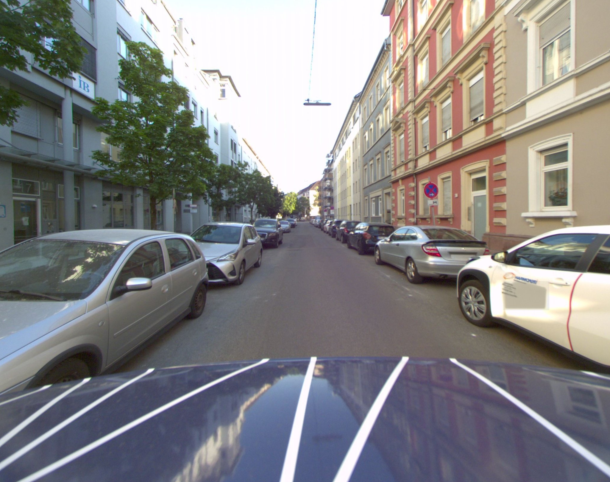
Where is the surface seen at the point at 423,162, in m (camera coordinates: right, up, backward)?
(6.73, 4.44, -14.77)

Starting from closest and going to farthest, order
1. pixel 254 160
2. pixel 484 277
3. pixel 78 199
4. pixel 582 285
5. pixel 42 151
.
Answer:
pixel 582 285 < pixel 484 277 < pixel 42 151 < pixel 78 199 < pixel 254 160

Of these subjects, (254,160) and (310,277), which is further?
(254,160)

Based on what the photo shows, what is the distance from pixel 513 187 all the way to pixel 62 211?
741 inches

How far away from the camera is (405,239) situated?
23.9ft

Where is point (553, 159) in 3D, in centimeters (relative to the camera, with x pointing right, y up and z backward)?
(734, 239, -753)

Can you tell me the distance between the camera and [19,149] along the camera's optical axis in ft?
32.1

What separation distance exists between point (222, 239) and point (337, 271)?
3917 mm

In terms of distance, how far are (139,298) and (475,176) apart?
12138mm

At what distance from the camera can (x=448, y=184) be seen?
41.5ft

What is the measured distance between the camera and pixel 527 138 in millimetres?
7772

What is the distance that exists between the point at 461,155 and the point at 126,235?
17535 millimetres

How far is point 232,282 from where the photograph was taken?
20.8 ft

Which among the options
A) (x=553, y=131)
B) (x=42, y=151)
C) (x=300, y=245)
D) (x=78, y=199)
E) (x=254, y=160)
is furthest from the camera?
(x=254, y=160)

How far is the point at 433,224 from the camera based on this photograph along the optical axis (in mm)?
14029

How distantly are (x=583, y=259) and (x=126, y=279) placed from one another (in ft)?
15.1

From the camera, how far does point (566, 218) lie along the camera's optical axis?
6584 mm

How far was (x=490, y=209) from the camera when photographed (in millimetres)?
9601

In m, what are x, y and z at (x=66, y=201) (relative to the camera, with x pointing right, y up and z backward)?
(-9.22, 1.58, -10.78)

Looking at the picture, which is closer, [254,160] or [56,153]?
[56,153]

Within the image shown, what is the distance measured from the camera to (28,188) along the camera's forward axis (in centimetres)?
1208

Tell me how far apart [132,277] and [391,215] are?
771 inches

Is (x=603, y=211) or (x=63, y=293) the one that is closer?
(x=63, y=293)
